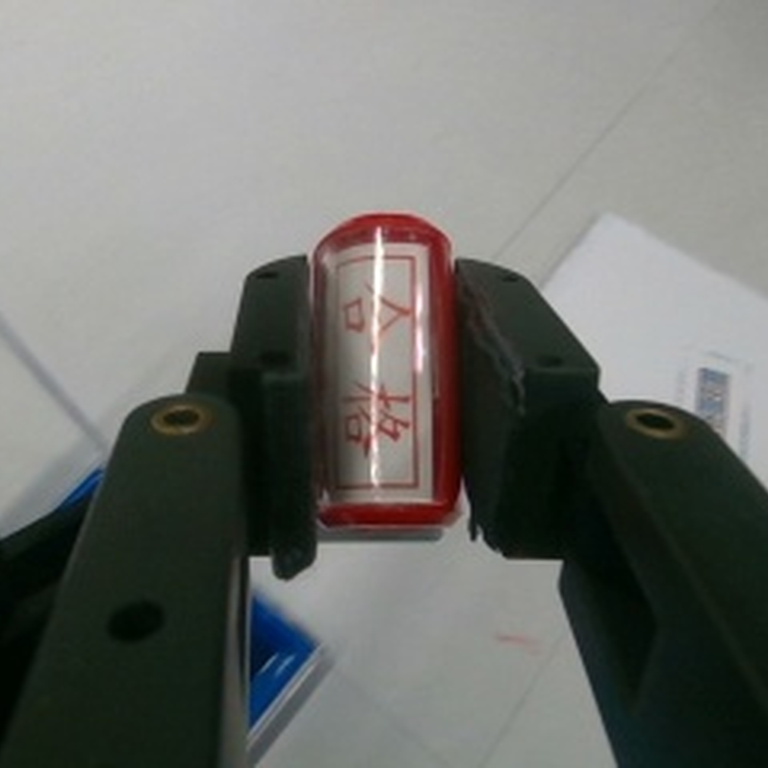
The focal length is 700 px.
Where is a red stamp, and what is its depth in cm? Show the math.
Location: (382, 385)
Edge pixels: (380, 215), (390, 528)
Apparent size = √((390 − 380)² + (528 − 215)²) = 313 px
Actual size ≈ 4.7 cm
Depth = focal length × actual size ÷ apparent size = 700 × 4.7 ÷ 313 = 10.5 cm
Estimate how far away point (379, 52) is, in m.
0.316
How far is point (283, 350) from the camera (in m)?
0.088
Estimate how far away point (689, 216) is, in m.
0.279
